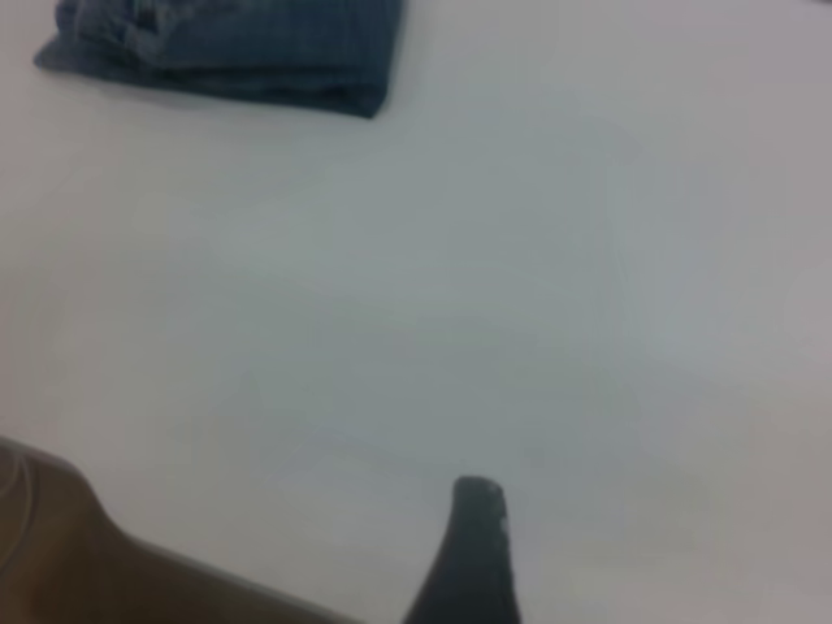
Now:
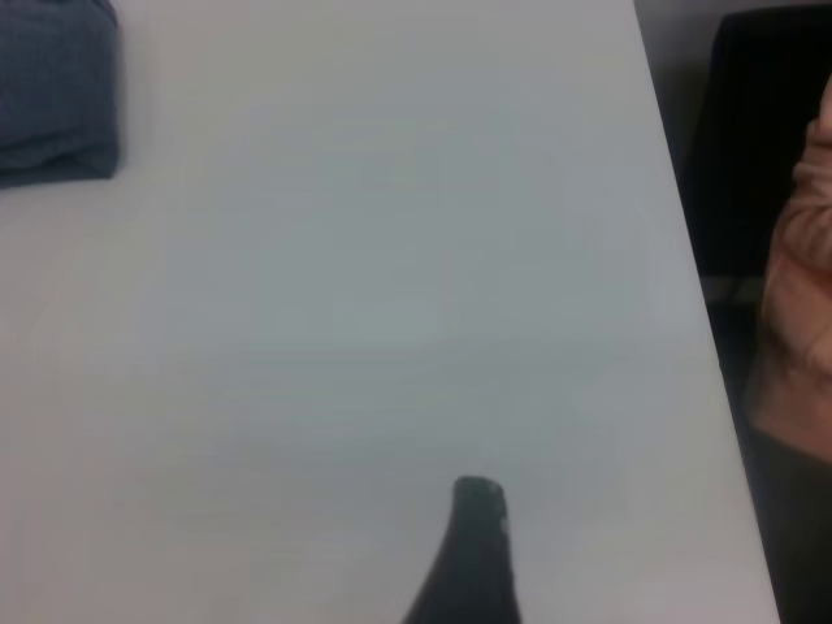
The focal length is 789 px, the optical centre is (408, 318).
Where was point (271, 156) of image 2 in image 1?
[522, 132]
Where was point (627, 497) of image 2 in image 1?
[803, 559]
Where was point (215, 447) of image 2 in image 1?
[407, 385]
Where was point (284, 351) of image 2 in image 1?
[490, 316]
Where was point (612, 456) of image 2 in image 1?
[799, 515]
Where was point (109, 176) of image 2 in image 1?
[370, 117]
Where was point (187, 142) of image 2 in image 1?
[448, 101]
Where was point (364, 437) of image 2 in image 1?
[547, 418]
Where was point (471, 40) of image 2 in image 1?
[753, 62]
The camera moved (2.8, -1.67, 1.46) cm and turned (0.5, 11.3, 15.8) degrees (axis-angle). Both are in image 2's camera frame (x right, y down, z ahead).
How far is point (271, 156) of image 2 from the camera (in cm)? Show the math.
Match in image 1: (522, 132)
Lens distortion: small
Without the rotation = (522, 132) rotated by (-0.5, -11.3, -15.8) degrees = (314, 137)
Disparity in x = 314 - 271 = 43 px
Pixels from centre = 314 - 408 = -94 px
Depth = (focal length * move right - pixels from centre * move ahead) / disparity = (789 * 2.8 - (-94) * 1.46) / 43 = (2209.2 - (-137.24)) / 43 = 2346.44 / 43 = 54.6 cm
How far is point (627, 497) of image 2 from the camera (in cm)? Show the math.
Match in image 1: (803, 559)
Lens distortion: small
Without the rotation = (803, 559) rotated by (-0.5, -11.3, -15.8) degrees = (672, 460)
Disparity in x = 672 - 627 = 45 px
Pixels from centre = 672 - 408 = 264 px
Depth = (focal length * move right - pixels from centre * move ahead) / disparity = (789 * 2.8 - 264 * 1.46) / 45 = (2209.2 - 385.44) / 45 = 1823.76 / 45 = 40.5 cm
